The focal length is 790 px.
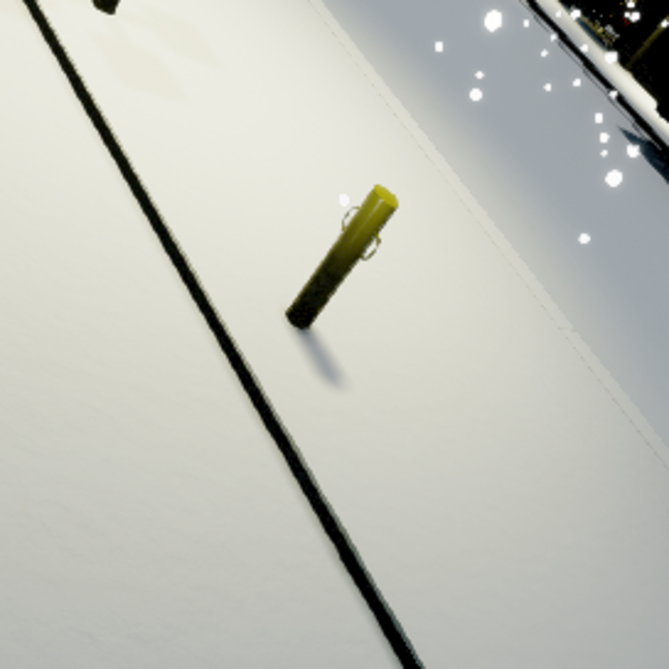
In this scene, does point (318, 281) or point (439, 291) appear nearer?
point (318, 281)

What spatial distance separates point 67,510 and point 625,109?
25.0 meters

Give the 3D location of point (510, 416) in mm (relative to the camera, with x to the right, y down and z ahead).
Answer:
(1572, 784, 7071)

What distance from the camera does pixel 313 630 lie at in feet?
13.7

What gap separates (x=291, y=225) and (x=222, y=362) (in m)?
2.09

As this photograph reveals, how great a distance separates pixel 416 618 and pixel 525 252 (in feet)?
25.3

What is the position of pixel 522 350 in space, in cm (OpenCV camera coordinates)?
(193, 24, 827)

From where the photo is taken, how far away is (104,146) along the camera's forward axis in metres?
6.66

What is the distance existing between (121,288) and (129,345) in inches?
21.2

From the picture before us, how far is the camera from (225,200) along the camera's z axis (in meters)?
6.85

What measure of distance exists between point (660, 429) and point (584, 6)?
1177 inches

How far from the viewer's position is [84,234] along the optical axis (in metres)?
5.65

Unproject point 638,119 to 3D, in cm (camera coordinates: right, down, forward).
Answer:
(893, -595, 2533)

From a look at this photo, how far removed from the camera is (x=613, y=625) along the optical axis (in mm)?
5626

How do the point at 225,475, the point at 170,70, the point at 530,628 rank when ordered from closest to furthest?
1. the point at 225,475
2. the point at 530,628
3. the point at 170,70

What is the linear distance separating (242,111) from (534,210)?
6.22 metres

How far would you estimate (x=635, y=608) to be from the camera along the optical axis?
19.6ft

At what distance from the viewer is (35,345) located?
15.1ft

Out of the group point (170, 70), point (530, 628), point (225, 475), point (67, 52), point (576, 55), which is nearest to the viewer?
point (225, 475)

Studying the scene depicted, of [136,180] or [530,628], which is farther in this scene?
[136,180]

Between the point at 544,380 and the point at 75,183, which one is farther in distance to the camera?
the point at 544,380

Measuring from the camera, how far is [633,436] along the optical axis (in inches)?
330

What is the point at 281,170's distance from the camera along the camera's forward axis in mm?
7903
